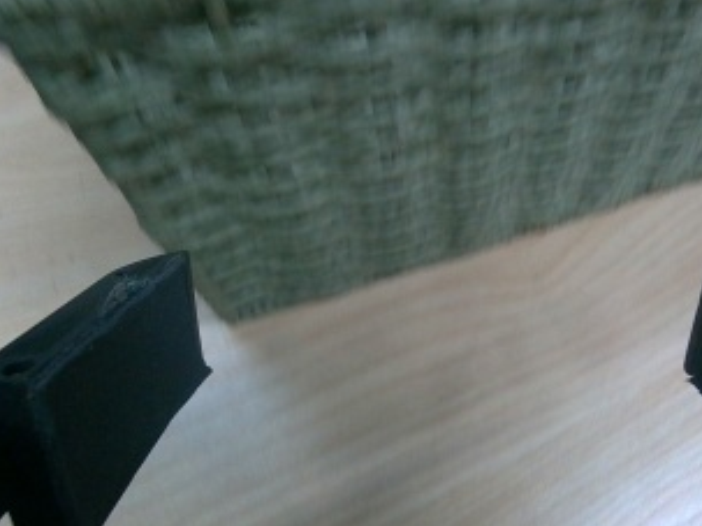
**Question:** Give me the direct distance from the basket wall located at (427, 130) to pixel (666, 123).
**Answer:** About 3.3 inches.

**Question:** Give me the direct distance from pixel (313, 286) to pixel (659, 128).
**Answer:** About 4.7 inches.

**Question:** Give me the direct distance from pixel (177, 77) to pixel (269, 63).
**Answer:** About 0.6 inches.

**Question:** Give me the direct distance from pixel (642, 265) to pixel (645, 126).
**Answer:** About 2.1 inches.

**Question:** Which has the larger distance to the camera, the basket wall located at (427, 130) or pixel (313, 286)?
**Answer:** Pixel (313, 286).

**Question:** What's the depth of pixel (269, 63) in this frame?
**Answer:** About 3.6 inches.

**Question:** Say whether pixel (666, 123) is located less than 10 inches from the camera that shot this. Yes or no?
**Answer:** Yes.

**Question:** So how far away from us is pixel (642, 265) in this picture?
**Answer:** About 6.8 inches.

